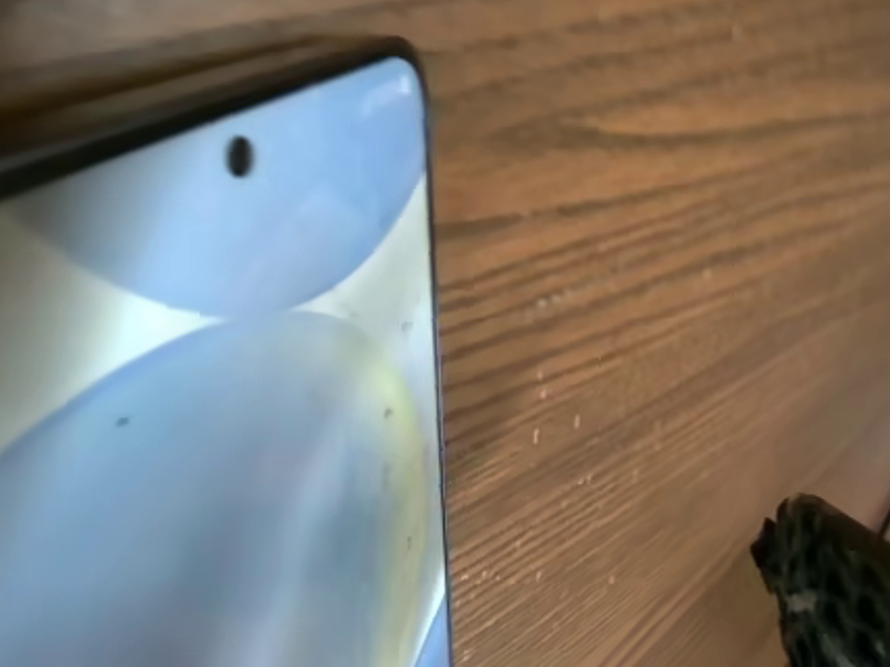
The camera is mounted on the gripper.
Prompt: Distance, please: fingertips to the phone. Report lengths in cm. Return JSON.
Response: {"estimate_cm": 4.8}

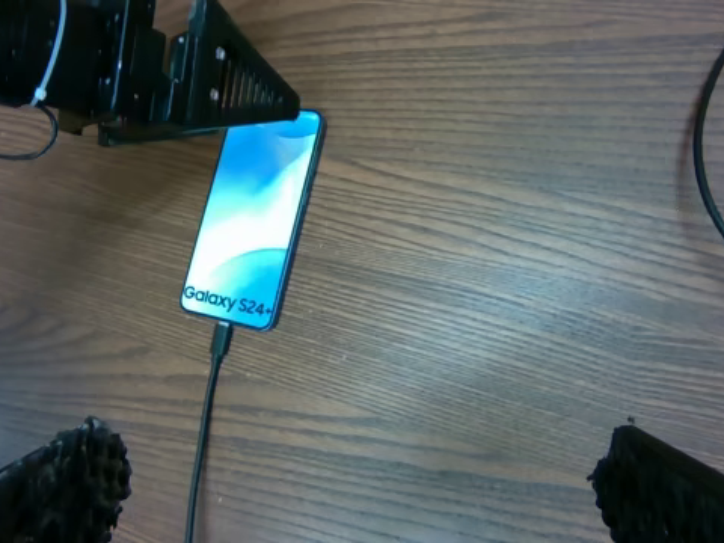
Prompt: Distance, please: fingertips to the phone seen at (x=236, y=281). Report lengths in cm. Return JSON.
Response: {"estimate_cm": 26.1}

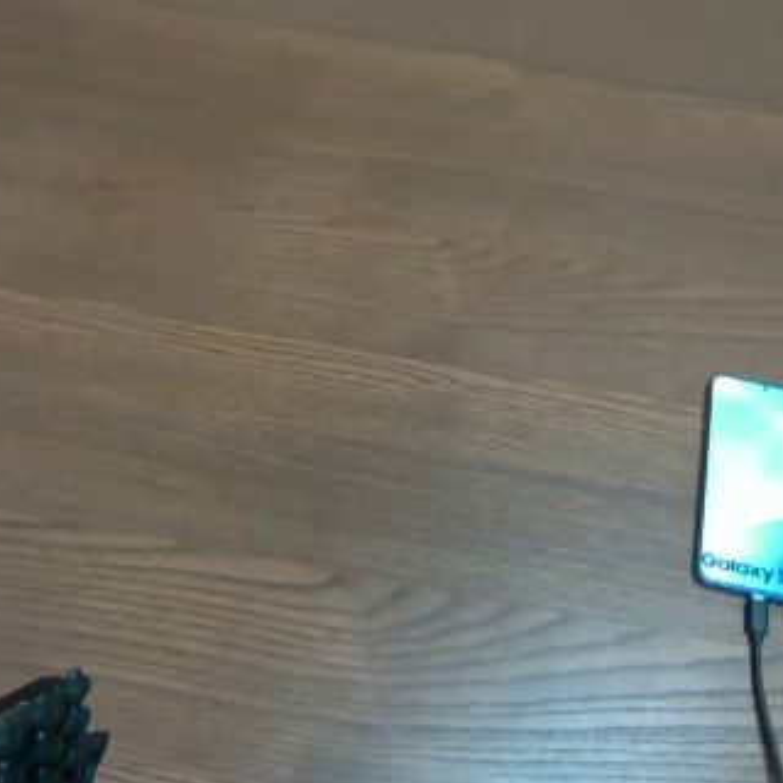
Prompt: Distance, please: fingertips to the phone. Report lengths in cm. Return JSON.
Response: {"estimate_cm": 44.2}

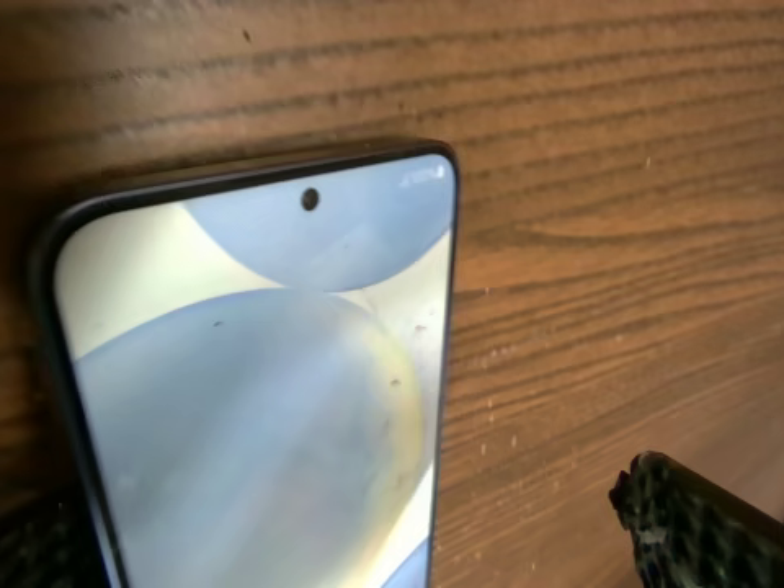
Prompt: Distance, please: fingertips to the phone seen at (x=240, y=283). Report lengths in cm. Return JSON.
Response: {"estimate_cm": 4.2}

